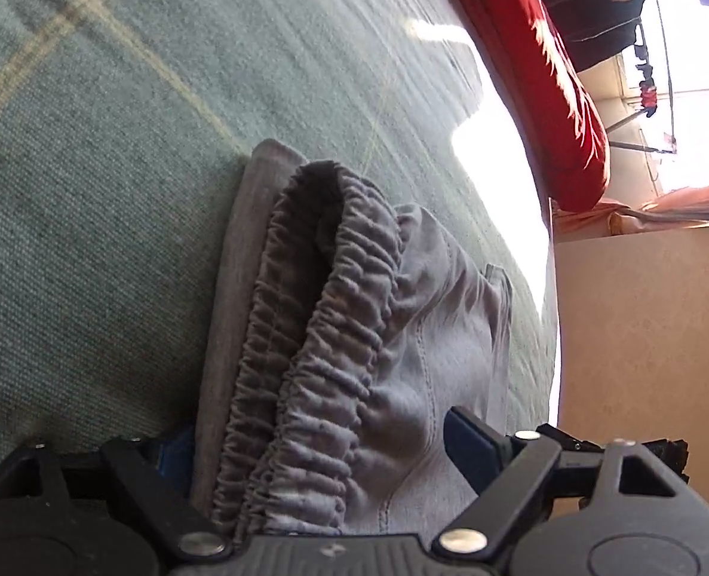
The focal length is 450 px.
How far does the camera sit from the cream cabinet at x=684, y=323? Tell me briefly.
The range from the camera to the cream cabinet at x=684, y=323 is 162.9cm.
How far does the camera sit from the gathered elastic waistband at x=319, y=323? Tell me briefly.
The range from the camera to the gathered elastic waistband at x=319, y=323 is 12.0cm.
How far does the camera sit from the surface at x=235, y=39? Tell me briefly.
The range from the camera to the surface at x=235, y=39 is 16.2cm.
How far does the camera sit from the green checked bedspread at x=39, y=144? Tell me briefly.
The range from the camera to the green checked bedspread at x=39, y=144 is 9.1cm.
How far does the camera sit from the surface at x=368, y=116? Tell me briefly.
The range from the camera to the surface at x=368, y=116 is 25.8cm.
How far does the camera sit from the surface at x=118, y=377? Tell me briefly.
The range from the camera to the surface at x=118, y=377 is 10.6cm.
